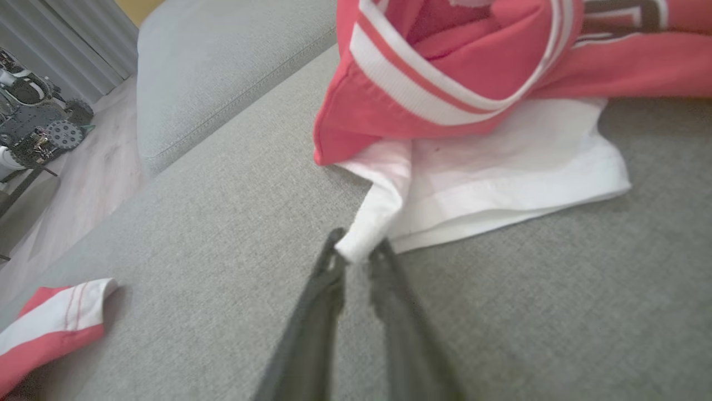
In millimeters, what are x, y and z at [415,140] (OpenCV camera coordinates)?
(28, -35, 130)

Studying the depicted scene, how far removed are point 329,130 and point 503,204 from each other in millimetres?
77

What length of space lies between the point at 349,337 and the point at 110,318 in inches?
6.27

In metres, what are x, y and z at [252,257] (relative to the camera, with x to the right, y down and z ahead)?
(-0.055, 0.023, 0.144)

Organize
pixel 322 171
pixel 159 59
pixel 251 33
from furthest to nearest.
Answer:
pixel 159 59
pixel 251 33
pixel 322 171

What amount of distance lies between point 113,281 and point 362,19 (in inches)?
8.07

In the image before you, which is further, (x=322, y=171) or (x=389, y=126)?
(x=322, y=171)

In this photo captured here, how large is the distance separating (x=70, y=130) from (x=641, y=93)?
2.845 m

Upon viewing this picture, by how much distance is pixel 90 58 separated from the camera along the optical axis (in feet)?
7.811

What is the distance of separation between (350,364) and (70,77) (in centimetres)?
374.6

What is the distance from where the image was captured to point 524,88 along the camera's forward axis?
92 millimetres

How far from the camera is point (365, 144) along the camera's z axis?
0.124m

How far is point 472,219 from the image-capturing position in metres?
0.110

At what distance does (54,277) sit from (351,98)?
0.979ft

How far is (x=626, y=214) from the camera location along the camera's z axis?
0.309 feet

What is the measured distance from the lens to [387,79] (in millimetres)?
91

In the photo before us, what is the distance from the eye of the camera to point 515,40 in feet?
0.286

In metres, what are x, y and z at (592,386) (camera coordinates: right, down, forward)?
(0.069, 0.051, 0.076)

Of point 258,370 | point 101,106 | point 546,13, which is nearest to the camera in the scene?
point 546,13

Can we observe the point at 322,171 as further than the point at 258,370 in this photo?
Yes

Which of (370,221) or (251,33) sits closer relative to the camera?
(370,221)

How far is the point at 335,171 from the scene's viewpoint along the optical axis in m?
0.157

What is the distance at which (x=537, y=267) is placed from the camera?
95mm
